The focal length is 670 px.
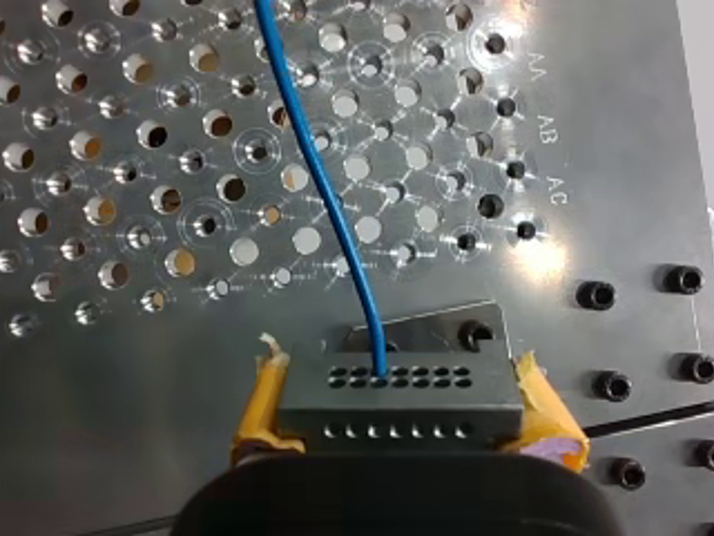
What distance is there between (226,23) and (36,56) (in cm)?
5.7

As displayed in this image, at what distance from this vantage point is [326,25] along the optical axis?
21.2cm

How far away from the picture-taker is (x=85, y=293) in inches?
8.32

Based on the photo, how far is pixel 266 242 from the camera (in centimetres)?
21.3

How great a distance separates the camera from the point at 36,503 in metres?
0.212

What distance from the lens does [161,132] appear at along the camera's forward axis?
0.701 ft

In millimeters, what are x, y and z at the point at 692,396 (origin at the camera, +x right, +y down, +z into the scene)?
(113, 43, 220)

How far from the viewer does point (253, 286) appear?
8.40 inches

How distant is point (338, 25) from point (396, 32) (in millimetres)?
18

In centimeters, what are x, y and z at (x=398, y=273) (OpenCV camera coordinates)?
(1.3, 0.2, 21.5)

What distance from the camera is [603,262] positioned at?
0.716ft

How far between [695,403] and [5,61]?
9.59 inches

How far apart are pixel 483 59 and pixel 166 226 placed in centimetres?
11.3

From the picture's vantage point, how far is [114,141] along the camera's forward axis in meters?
0.210

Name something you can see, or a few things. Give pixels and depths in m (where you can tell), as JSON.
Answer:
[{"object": "dark grey multi-hole connector", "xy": [400, 391], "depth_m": 0.120}, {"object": "blue cable", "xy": [326, 190]}]
